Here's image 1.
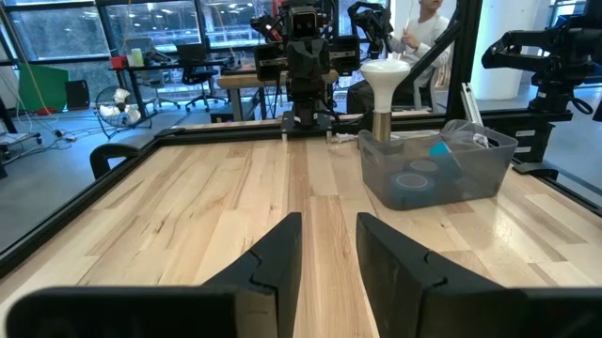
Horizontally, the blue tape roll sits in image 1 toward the right.
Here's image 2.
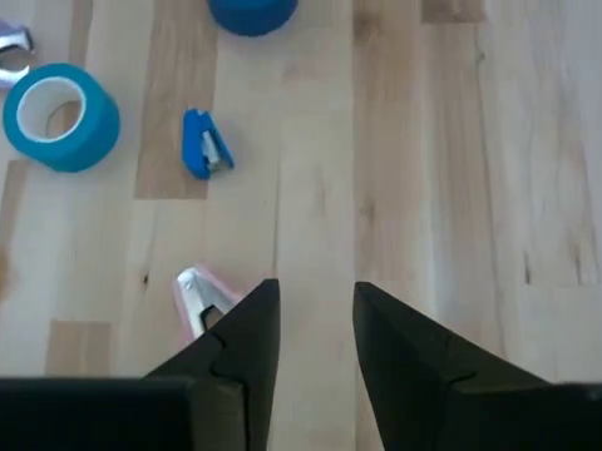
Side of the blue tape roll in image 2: left.
